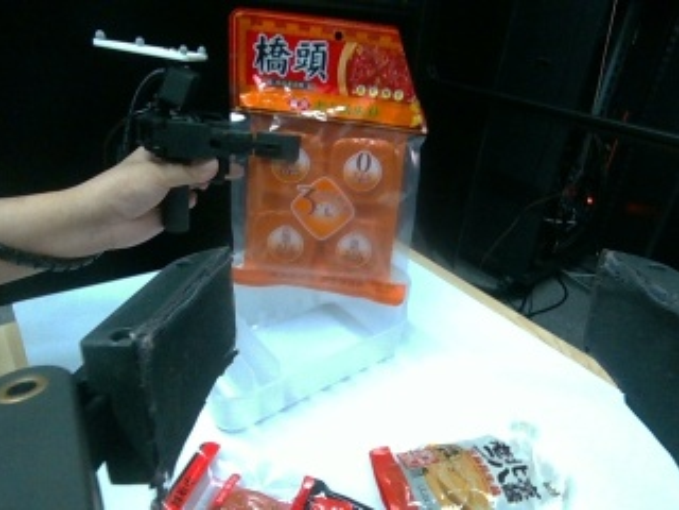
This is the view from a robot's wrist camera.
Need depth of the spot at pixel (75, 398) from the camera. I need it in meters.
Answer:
0.062
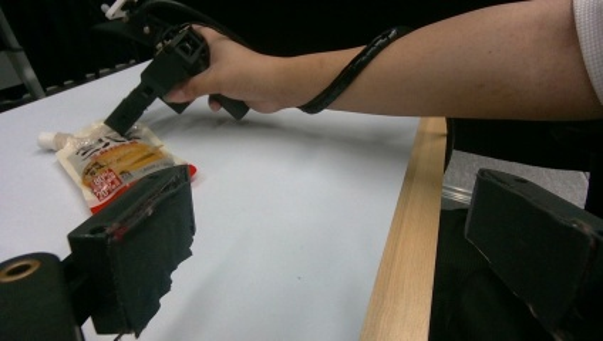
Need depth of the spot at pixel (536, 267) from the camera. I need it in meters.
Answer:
0.071
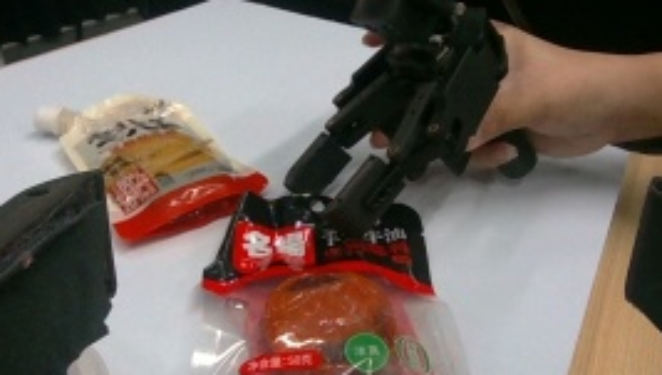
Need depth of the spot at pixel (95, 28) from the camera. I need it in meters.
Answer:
2.398
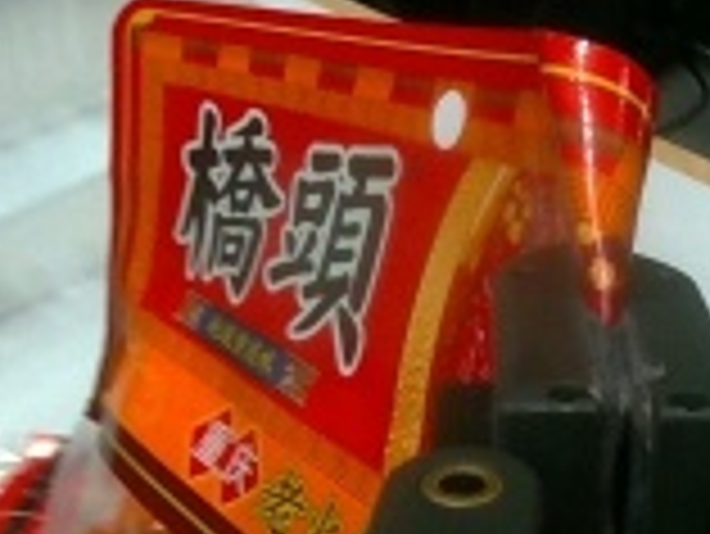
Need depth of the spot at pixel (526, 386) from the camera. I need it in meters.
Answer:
0.082
